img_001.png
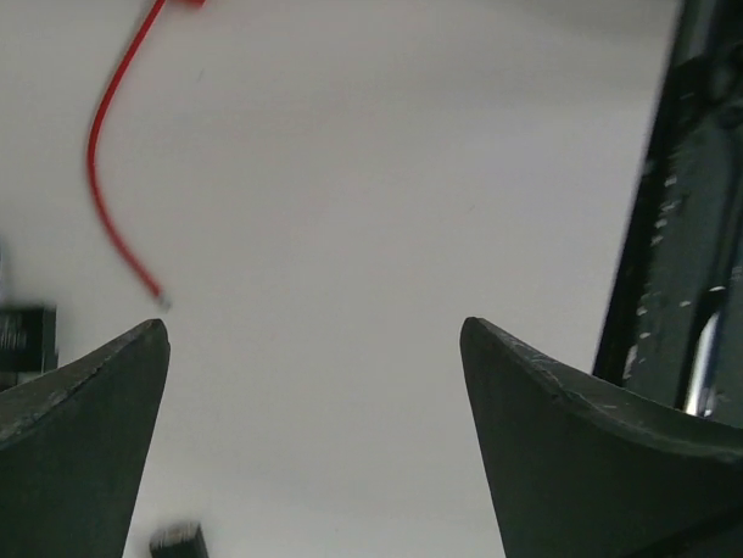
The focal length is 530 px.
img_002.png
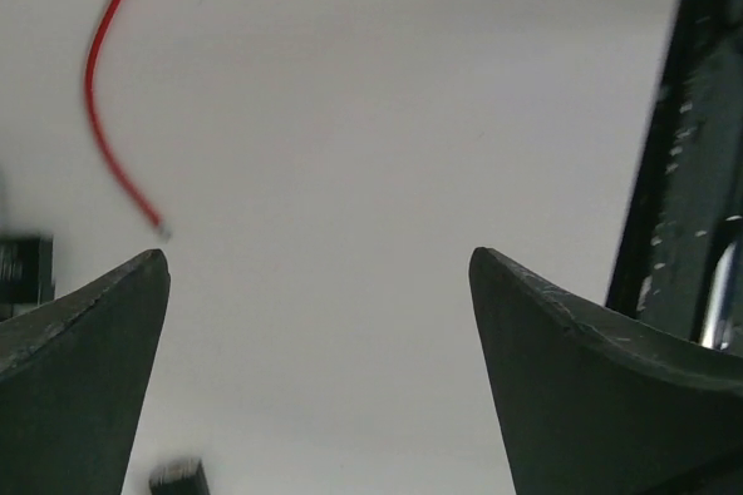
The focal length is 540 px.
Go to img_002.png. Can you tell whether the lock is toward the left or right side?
left
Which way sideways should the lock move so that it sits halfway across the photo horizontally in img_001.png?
right
